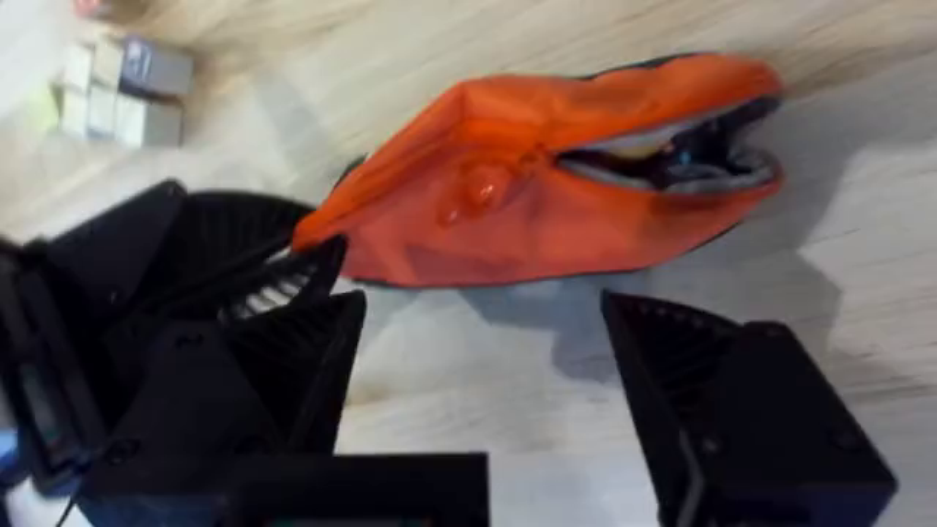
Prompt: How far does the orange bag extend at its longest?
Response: 174 mm

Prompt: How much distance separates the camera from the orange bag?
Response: 190 mm

